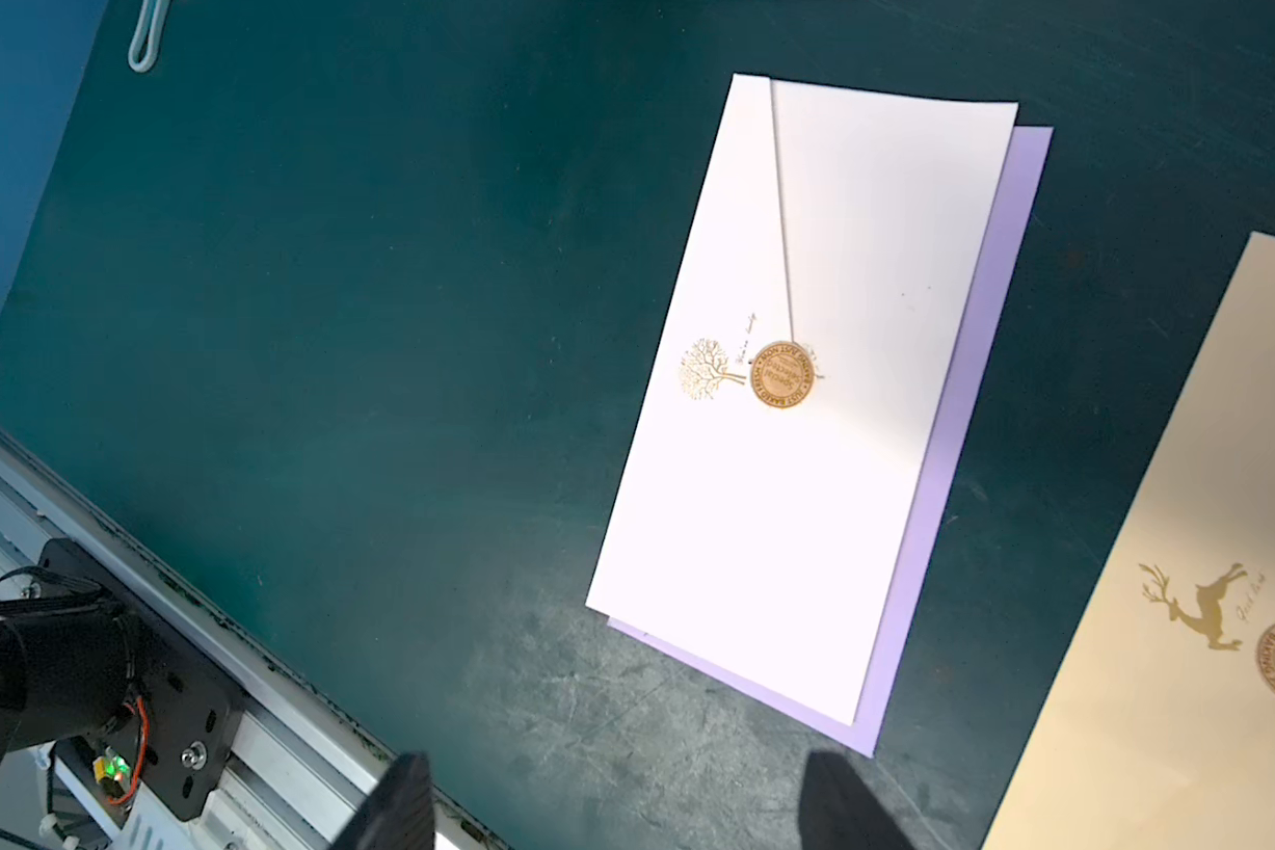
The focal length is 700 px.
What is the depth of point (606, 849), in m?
0.286
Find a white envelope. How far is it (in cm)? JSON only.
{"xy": [751, 543], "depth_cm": 28.0}
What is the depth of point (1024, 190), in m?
0.259
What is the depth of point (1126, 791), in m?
0.222
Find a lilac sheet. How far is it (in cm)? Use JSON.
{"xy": [1029, 141], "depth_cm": 26.1}
